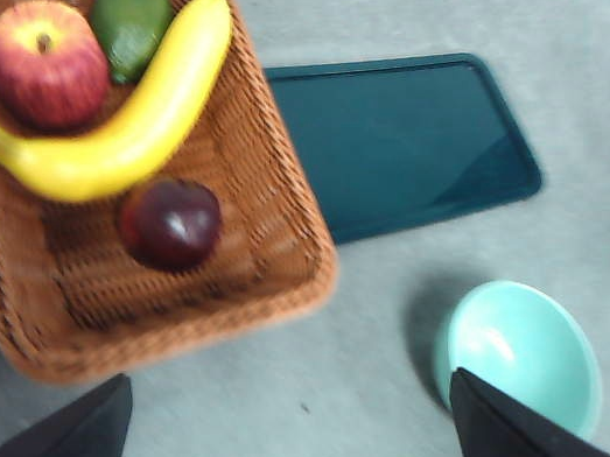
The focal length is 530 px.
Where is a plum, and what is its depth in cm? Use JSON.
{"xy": [170, 223], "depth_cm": 30.2}
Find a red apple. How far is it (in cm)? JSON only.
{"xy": [46, 63], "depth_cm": 30.9}
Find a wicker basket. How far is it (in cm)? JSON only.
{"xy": [291, 275], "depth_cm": 34.8}
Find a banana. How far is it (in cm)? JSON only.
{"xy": [116, 122], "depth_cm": 34.0}
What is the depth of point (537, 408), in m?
0.40
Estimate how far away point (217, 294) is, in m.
0.36
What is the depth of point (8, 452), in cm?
8.7
